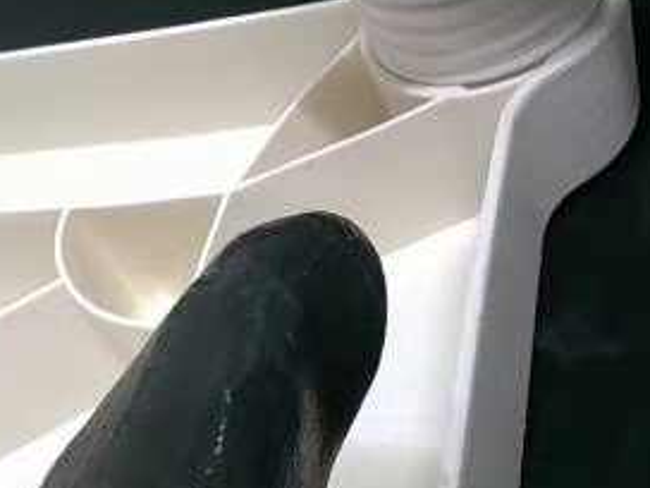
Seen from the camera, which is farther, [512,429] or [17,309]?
[17,309]

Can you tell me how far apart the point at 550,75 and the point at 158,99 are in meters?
0.104

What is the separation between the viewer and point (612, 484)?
0.151 metres

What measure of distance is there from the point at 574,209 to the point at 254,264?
12.3 cm

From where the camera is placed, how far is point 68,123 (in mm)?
245

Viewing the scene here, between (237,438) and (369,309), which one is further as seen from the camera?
(369,309)

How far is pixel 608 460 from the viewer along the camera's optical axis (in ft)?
0.507

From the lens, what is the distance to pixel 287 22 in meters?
0.204

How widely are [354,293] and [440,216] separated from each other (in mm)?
86

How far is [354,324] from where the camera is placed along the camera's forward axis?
0.093 metres

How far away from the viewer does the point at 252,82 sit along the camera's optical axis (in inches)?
8.63

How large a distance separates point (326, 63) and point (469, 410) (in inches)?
4.02

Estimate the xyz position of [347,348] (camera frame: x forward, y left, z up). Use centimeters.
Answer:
(9.0, -0.2, -0.9)

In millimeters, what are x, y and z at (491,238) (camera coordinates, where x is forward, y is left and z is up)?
(143, -25, 1)

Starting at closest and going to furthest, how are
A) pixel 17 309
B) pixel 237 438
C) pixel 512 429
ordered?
pixel 237 438
pixel 512 429
pixel 17 309

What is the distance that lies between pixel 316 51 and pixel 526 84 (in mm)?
59

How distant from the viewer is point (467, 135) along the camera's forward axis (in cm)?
16.9

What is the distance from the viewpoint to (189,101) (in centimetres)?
22.9

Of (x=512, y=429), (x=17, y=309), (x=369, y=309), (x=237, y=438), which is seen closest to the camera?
(x=237, y=438)

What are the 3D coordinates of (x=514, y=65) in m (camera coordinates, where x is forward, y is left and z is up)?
(0.164, -0.033, 0.031)

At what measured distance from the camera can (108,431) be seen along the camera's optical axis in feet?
0.223

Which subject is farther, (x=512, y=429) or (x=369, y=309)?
(x=512, y=429)
